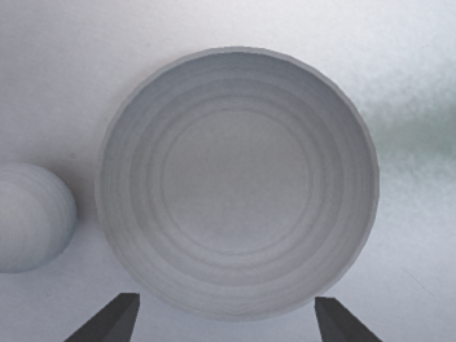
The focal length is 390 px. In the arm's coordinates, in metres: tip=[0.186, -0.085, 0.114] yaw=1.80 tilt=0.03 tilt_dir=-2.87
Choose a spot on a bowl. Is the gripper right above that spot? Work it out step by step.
Bowl: at (237, 184)
Where the gripper would land: (229, 199)
Offset right in the image: about 0.005 m
Offset up in the image: about 0.010 m
Image right, in the arm's axes = (cos(yaw), sin(yaw)) = (cos(1.80), sin(1.80)) = (-0.227, 0.974)
Image up, in the arm's axes = (-sin(yaw), cos(yaw)) = (-0.974, -0.227)
Move = offset right * image right + offset up * image up = 0.005 * (-0.227, 0.974) + 0.010 * (-0.974, -0.227) = (-0.011, 0.003) m
Goal = tip + move = (0.186, -0.085) + (-0.011, 0.003) = (0.175, -0.082) m
Distance to move = sqrt((-0.011)^2 + 0.003^2) = 0.011 m
Lined up (within 0.02 m)? 0.011 < 0.02, so yes
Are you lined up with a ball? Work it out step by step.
Ball: at (14, 218)
Where the gripper would land: (229, 199)
Offset right in the image: about -0.113 m
Offset up in the image: about 0.004 m
Image right, in the arm's axes = (cos(yaw), sin(yaw)) = (cos(1.80), sin(1.80)) = (-0.227, 0.974)
Image up, in the arm's axes = (-sin(yaw), cos(yaw)) = (-0.974, -0.227)
Move = offset right * image right + offset up * image up = -0.113 * (-0.227, 0.974) + 0.004 * (-0.974, -0.227) = (0.022, -0.111) m
Goal = tip + move = (0.186, -0.085) + (0.022, -0.111) = (0.208, -0.196) m
Distance to move = sqrt(0.022^2 + (-0.111)^2) = 0.113 m
Lined up (within 0.02 m)? 0.113 >= 0.02, so no
